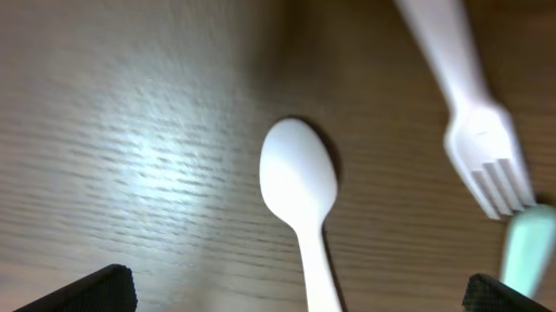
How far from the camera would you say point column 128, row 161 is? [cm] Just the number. 16.3
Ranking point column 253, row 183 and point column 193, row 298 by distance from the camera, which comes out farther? point column 193, row 298
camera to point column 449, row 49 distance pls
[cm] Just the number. 13.3
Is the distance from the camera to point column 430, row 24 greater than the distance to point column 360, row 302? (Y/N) N.
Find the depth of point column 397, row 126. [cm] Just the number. 15.1
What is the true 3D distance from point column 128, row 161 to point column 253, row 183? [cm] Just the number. 5.7
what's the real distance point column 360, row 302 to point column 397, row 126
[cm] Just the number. 10.9
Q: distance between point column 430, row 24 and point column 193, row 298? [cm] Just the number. 18.2
